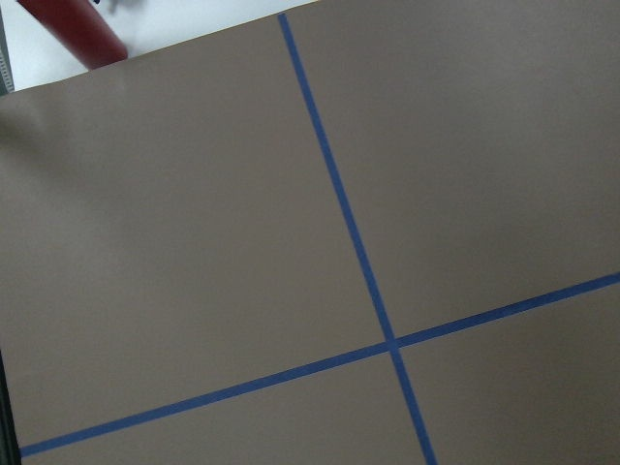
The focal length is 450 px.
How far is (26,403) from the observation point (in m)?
0.468

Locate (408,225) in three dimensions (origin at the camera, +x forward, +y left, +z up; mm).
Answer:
(472, -102, 10)

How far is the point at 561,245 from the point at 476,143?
13.6 cm

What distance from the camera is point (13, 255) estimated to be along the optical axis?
1.633 feet

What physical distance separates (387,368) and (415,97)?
29.1 cm

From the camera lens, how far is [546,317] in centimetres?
44.7

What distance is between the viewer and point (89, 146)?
514 mm

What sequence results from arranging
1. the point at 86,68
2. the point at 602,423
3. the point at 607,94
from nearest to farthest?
the point at 602,423 < the point at 607,94 < the point at 86,68

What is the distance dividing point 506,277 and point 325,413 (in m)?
0.227

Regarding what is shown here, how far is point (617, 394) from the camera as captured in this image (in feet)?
1.412

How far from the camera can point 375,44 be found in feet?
1.676

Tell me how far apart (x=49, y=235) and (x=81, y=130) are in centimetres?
12.6

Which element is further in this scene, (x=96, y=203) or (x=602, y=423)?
(x=96, y=203)

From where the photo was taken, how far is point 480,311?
0.452 metres

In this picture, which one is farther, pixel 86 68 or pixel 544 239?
pixel 86 68

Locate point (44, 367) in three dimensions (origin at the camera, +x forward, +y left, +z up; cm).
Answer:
(47.4, 28.1, -14.0)

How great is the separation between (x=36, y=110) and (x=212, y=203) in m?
0.244

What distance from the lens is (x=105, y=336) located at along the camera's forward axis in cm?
47.5

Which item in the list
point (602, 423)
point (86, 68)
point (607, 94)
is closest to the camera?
point (602, 423)

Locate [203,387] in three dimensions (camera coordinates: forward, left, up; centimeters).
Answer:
(45.8, 10.9, -15.5)

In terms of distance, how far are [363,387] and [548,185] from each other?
0.927ft

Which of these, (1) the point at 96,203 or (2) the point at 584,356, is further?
(1) the point at 96,203

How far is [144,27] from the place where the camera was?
647 mm
